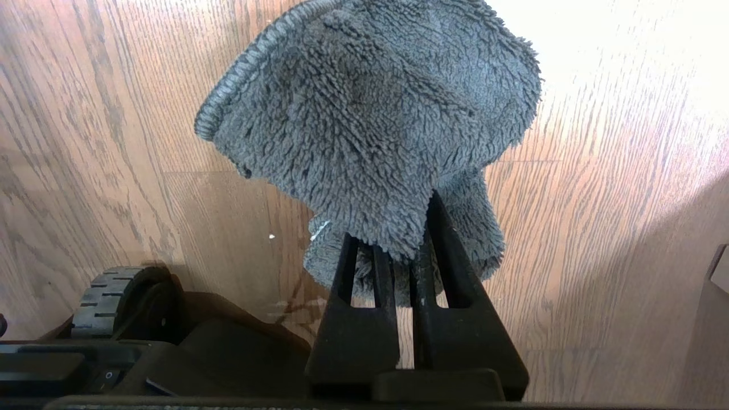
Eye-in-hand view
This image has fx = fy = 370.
**Taking 40 inches as the threshold, is point column 603, row 188 beyond it from the camera?
A) No
B) Yes**
A)

**How much distance separates the camera from point column 655, row 224?
A) 4.6 inches
B) 7.5 inches
C) 12.1 inches
D) 19.6 inches**
D)

**What's the distance from my viewpoint to point column 76, row 187?
A) 33.1 inches
B) 19.5 inches**
B)

**What's the straight distance from point column 603, row 188 over to point column 76, row 187?
A) 16.0 inches
B) 28.4 inches**
B)

**What's the camera depth reading for point column 523, row 218?
A) 8.1 inches
B) 12.9 inches
C) 20.5 inches**
C)

